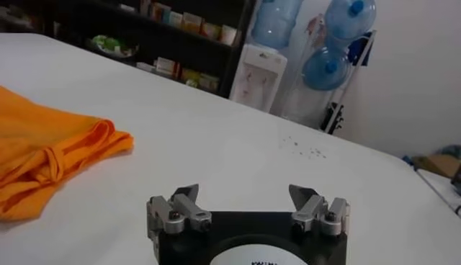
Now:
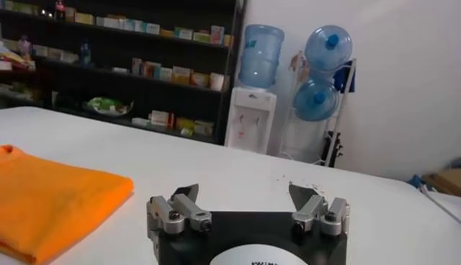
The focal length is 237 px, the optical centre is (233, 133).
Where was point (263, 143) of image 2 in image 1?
[266, 106]
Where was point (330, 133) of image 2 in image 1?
[334, 105]
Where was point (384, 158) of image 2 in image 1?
[380, 136]
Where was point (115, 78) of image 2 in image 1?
[122, 16]
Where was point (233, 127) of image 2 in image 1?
[238, 85]
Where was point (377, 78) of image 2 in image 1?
[392, 54]
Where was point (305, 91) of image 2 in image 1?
[317, 58]
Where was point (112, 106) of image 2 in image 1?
[116, 47]
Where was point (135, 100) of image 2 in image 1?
[140, 44]
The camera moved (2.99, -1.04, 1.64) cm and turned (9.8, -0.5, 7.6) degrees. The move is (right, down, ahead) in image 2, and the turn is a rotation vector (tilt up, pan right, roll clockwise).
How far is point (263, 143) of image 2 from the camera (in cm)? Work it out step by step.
Same point in image 1: (266, 106)
Lens distortion: small
With the camera's turn undone = (266, 106) rotated by (-9.8, 0.5, -7.6) degrees = (267, 142)
Shift in x = 267 - 263 = 4 px, too small to triangulate
Depth by eye ≈ 163.9 cm
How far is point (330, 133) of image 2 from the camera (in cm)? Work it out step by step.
Same point in image 1: (334, 105)
Lens distortion: small
With the camera's turn undone = (334, 105) rotated by (-9.8, 0.5, -7.6) degrees = (334, 132)
Shift in x = 334 - 330 = 4 px, too small to triangulate
Depth by eye ≈ 181.8 cm
